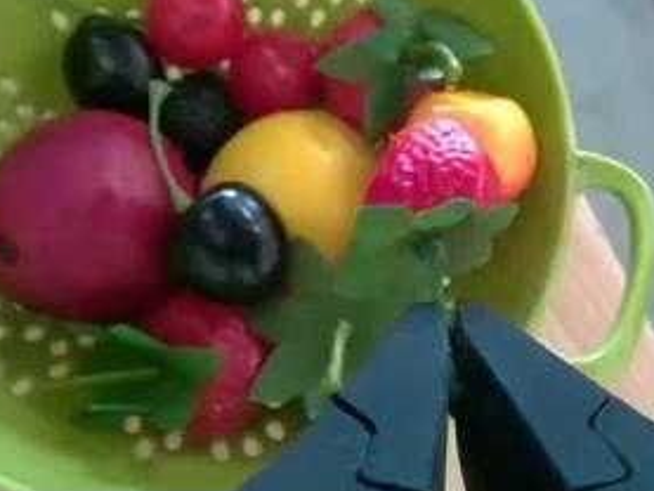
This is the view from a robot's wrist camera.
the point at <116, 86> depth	7 inches
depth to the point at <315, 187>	7 inches
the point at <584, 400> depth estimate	3 inches
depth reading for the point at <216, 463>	6 inches
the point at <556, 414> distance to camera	3 inches
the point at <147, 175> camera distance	6 inches
